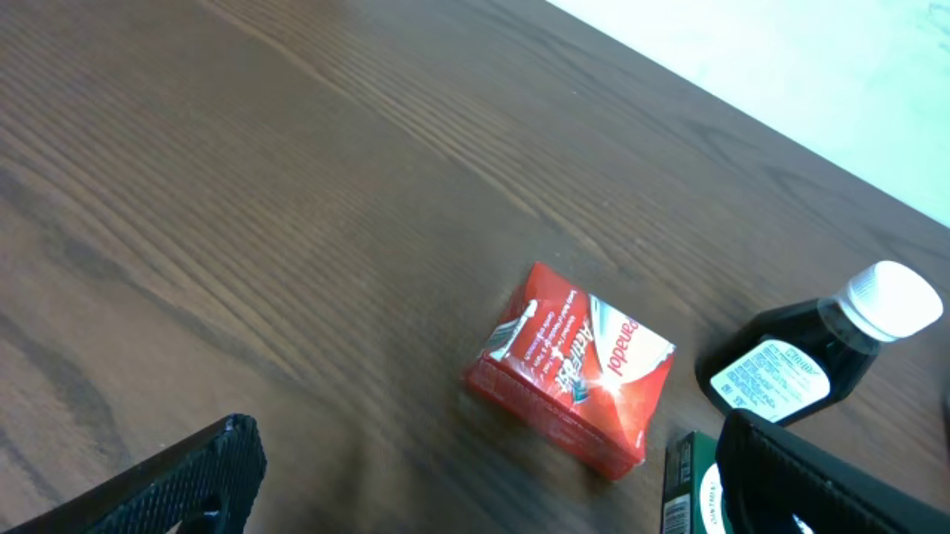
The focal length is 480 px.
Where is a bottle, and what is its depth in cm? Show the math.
Pixel: (790, 365)
Opposite edges: (801, 302), (845, 397)
Size in pixels = √((845 - 801)² + (397 - 302)²) = 105 px
Physical size ≈ 4.9 cm
Depth = focal length · physical size / size in pixels = 480 · 4.9 / 105 = 22.4 cm
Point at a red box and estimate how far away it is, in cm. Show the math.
Pixel: (572, 365)
Opposite edges: (499, 322), (651, 417)
Size in pixels = √((651 - 499)² + (417 - 322)²) = 179 px
Physical size ≈ 8.2 cm
Depth = focal length · physical size / size in pixels = 480 · 8.2 / 179 = 22.0 cm
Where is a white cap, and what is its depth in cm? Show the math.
Pixel: (888, 301)
Opposite edges: (862, 330), (918, 274)
Size in pixels = √((918 - 862)² + (330 - 274)²) = 79 px
Physical size ≈ 3.3 cm
Depth = focal length · physical size / size in pixels = 480 · 3.3 / 79 = 20.1 cm
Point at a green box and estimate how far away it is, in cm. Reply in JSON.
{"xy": [693, 509], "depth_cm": 20.3}
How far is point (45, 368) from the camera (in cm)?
18.8
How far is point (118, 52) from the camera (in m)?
0.308
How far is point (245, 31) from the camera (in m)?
0.361
